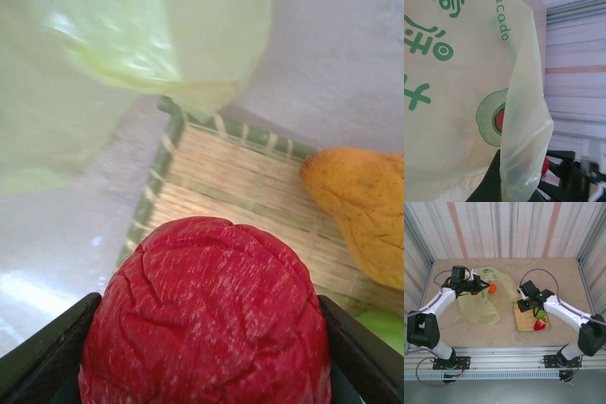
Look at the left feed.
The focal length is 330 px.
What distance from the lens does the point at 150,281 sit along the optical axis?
77 millimetres

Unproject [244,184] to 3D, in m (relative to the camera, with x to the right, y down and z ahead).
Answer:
(0.026, -0.011, 0.202)

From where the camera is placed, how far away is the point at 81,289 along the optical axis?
21.7 centimetres

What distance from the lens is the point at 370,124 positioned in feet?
0.680

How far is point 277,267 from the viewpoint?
0.080 meters

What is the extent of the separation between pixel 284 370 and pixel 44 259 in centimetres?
19.4

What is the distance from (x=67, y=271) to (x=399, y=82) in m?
0.245

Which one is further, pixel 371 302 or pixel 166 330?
pixel 371 302

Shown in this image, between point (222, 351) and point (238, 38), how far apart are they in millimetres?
201

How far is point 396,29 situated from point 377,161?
110mm

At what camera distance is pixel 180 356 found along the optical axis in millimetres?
65

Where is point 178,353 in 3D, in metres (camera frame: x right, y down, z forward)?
(-0.005, 0.030, 0.066)

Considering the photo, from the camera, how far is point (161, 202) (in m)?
0.204

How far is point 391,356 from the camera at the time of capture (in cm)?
6.5

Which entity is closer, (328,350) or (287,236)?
(328,350)

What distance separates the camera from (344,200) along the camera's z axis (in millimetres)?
160

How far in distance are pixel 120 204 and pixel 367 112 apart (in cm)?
16.8

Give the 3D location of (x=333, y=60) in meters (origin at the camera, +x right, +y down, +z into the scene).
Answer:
(0.083, -0.090, 0.209)

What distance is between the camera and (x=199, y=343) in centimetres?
6.6

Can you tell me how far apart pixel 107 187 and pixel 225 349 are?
16.9 centimetres
